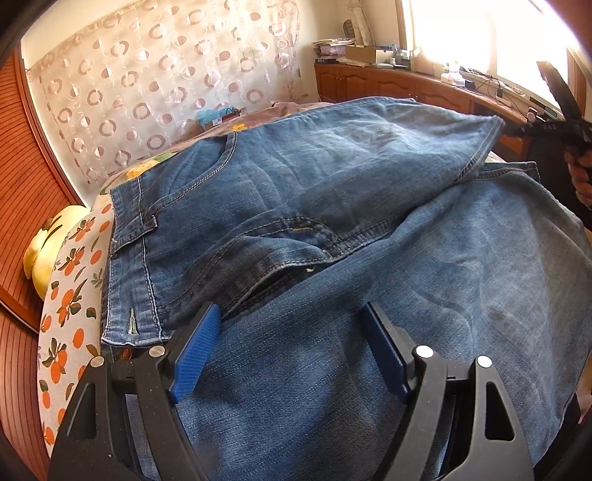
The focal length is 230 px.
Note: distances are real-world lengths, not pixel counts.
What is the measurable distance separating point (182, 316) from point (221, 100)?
195.5 centimetres

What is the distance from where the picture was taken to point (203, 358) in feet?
0.270

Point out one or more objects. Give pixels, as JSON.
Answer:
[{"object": "wooden headboard", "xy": [22, 185]}, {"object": "orange-print sheet", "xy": [63, 303]}, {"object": "yellow pillow", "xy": [48, 244]}]

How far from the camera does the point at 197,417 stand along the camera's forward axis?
0.259 ft

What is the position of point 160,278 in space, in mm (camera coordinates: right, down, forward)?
(-93, 22, 142)

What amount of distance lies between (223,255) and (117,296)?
10.2cm

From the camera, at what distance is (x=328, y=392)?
8.6cm

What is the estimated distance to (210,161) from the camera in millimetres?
221

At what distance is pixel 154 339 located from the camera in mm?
110

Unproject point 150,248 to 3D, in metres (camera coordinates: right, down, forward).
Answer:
(-0.111, 0.001, 0.157)

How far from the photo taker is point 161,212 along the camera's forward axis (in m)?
0.172

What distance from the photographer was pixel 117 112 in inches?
44.96

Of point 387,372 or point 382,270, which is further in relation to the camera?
point 382,270

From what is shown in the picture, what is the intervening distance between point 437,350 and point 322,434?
2.67 inches

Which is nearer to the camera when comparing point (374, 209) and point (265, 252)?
point (265, 252)

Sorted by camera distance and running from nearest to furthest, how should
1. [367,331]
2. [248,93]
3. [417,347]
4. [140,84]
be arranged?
[417,347], [367,331], [140,84], [248,93]

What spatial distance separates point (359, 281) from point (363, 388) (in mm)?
55

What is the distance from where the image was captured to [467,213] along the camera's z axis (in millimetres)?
147
